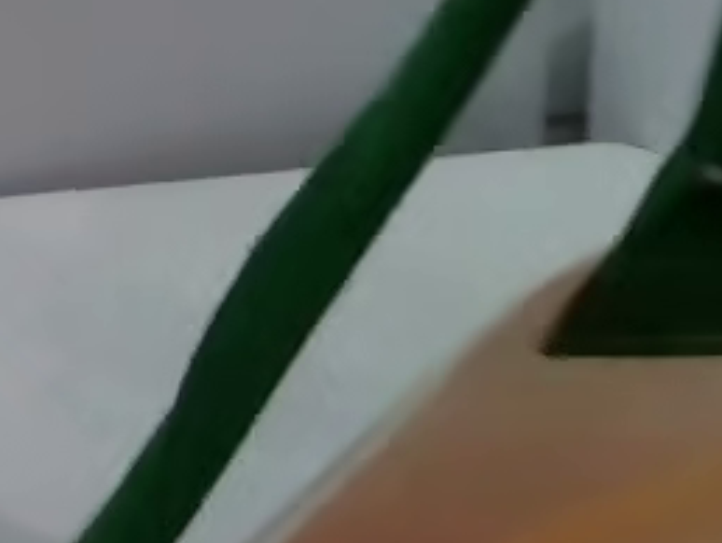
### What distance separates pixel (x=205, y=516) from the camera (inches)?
21.7 in

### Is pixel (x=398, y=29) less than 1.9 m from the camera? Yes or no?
yes

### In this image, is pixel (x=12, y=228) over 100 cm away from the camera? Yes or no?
no

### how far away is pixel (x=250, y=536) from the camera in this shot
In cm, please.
53.8 cm

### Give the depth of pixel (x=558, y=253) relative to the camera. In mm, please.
732 mm

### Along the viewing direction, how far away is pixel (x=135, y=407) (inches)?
24.2 in

